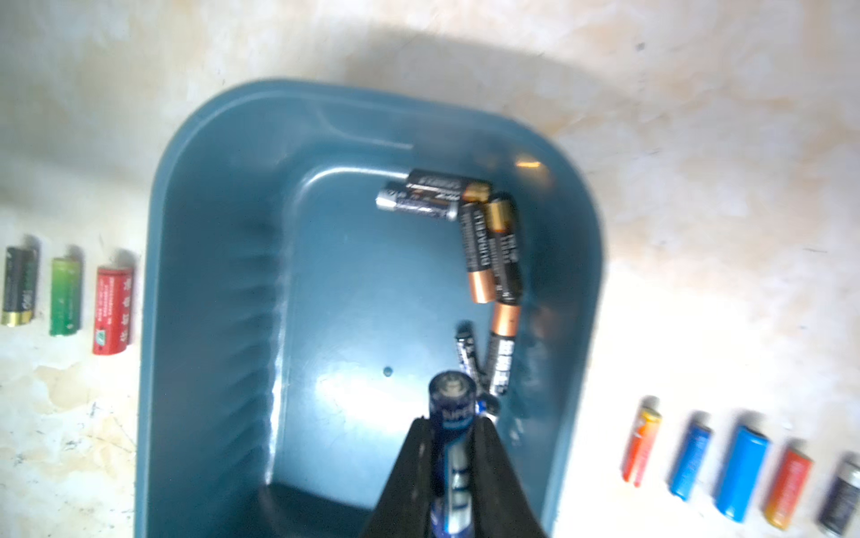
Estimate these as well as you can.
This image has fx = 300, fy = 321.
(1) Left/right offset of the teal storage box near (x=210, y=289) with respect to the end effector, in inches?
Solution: 3.9in to the left
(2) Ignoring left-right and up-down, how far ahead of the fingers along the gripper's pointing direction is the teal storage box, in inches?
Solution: 1.9in
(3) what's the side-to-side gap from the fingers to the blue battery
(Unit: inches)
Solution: 0.1in to the right
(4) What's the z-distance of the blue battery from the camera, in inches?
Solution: 3.1in
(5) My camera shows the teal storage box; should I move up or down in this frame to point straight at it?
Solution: Up
